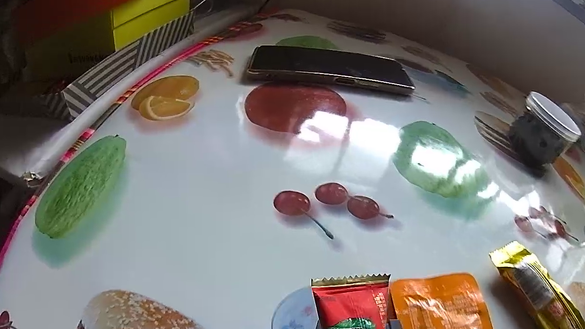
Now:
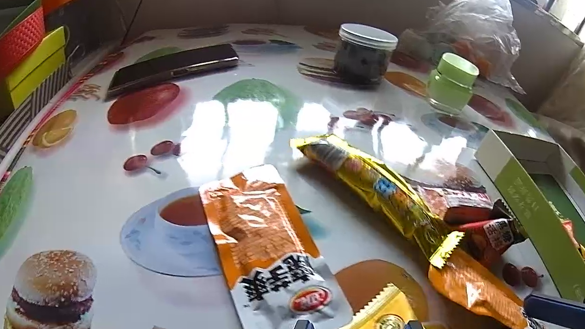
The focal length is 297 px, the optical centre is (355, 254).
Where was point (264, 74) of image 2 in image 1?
[442, 121]
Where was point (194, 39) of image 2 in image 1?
[349, 38]
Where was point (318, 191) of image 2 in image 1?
[510, 323]
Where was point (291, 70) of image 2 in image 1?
[468, 124]
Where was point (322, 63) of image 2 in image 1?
[496, 125]
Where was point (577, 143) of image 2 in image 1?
out of view
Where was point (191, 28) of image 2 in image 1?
[342, 23]
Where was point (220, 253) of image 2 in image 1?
out of view
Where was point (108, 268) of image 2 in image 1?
out of view
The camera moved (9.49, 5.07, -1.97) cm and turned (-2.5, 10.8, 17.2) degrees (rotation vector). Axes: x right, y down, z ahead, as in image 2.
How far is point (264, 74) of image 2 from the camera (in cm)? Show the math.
Match in image 1: (442, 121)
Lens distortion: too large to triangulate
Depth by eye ~ 27.4 cm
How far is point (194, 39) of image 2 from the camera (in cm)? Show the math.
Match in image 1: (349, 38)
Lens distortion: too large to triangulate
Depth by eye ~ 31.6 cm
